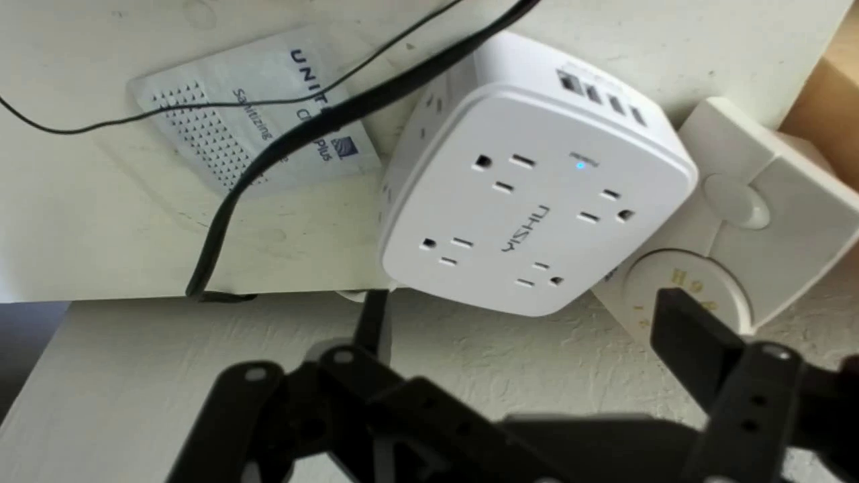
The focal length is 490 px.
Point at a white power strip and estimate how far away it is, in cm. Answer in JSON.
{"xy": [541, 175], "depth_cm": 17.0}
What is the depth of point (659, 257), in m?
0.21
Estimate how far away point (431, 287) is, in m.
0.22
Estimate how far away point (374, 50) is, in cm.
17.9
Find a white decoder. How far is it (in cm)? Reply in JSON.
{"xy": [762, 230], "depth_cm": 17.5}
